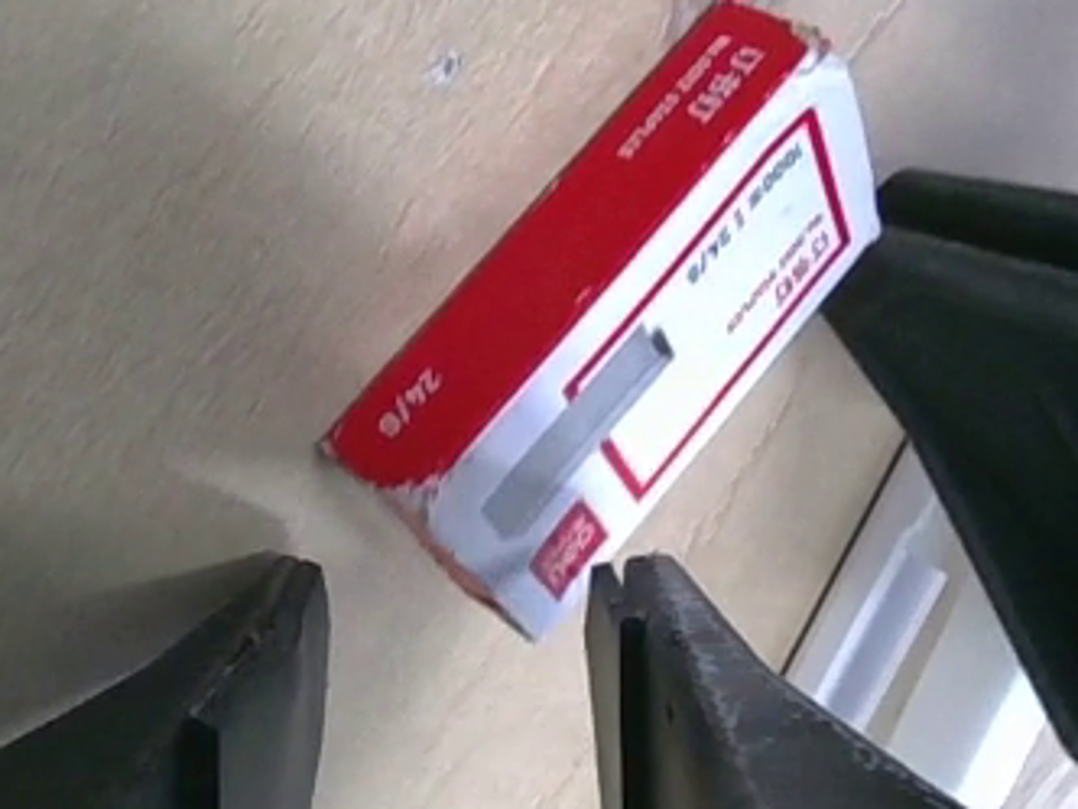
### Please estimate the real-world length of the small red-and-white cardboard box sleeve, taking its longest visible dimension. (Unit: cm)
6.9

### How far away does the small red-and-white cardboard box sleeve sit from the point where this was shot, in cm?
14.4

